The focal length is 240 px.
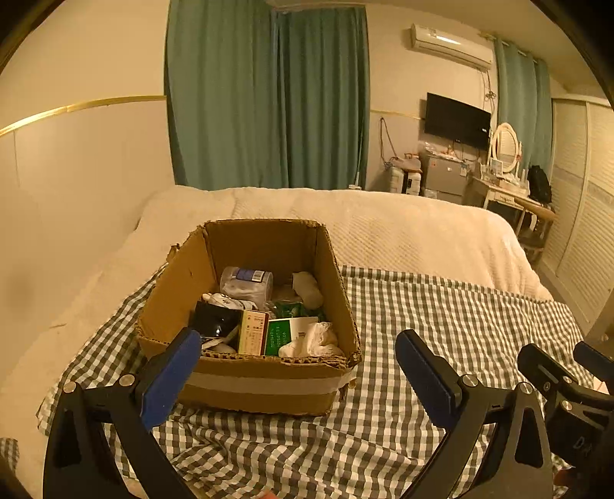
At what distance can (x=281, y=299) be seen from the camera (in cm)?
41.6

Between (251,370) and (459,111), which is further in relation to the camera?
(459,111)

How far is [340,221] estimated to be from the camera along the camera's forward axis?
1.917ft

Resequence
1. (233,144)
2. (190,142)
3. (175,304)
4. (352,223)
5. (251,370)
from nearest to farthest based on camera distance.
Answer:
(251,370) → (175,304) → (352,223) → (190,142) → (233,144)

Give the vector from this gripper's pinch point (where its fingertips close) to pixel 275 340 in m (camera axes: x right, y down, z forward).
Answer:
(-0.025, 0.056, 0.133)

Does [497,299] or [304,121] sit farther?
[304,121]

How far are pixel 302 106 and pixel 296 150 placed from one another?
47.8 cm

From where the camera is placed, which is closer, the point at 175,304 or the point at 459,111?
the point at 175,304

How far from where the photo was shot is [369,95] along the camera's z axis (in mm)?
1735

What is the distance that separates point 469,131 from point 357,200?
2.02 m

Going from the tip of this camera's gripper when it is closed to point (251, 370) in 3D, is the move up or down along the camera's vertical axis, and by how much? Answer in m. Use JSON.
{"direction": "down", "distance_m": 0.057}

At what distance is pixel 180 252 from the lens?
1.004ft

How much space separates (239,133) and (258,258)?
1394 millimetres

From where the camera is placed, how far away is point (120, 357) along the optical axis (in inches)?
10.00

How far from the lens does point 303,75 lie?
5.888 ft

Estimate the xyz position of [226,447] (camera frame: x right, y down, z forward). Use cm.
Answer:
(-8.2, 21.3, 20.1)

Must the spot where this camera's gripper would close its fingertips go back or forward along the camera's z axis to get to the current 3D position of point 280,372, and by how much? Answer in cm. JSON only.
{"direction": "forward", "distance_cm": 5.4}

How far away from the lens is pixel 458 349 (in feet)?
1.04

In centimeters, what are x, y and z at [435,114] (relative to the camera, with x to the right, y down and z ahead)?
(128.1, -136.7, 158.9)

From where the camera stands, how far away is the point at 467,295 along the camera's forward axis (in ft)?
1.30

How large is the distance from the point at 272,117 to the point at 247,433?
7.816ft

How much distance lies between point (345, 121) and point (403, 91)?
26.34 inches

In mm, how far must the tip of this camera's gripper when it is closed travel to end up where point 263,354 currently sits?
137

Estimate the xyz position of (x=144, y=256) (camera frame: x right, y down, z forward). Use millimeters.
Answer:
(-386, -14, 506)

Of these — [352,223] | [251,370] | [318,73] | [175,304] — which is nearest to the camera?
[251,370]

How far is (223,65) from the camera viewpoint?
103.0 centimetres

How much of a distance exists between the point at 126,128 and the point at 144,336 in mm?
812
